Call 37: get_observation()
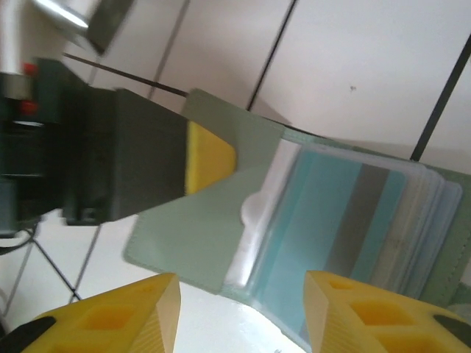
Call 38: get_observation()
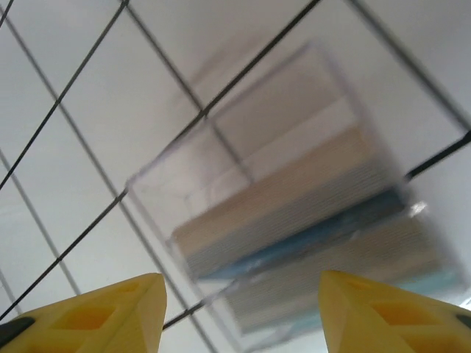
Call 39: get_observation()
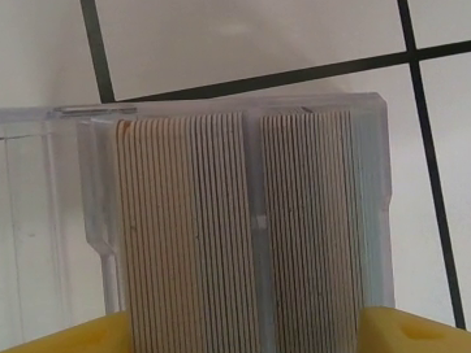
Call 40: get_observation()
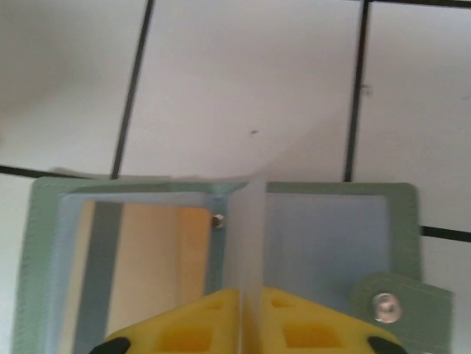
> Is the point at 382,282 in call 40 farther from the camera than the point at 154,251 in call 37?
No
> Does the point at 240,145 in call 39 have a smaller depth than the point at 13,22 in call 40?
Yes
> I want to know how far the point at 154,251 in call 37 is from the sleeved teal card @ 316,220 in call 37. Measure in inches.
Approx. 3.6 in
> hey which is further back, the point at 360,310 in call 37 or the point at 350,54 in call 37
The point at 350,54 in call 37
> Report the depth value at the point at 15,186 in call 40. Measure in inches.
Approx. 5.9 in
